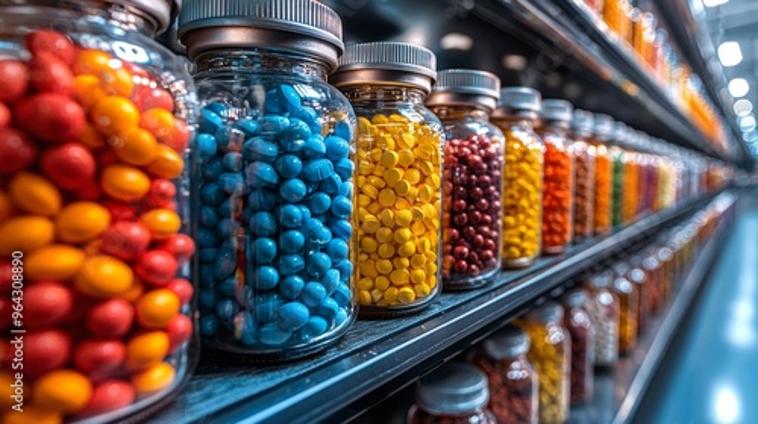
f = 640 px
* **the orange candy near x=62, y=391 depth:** 8.6 inches.
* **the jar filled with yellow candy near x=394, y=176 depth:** 14.3 inches.
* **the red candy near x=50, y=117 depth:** 8.5 inches.
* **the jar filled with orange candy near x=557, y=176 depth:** 23.8 inches.
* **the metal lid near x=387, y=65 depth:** 14.2 inches.
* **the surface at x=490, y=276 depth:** 17.8 inches.
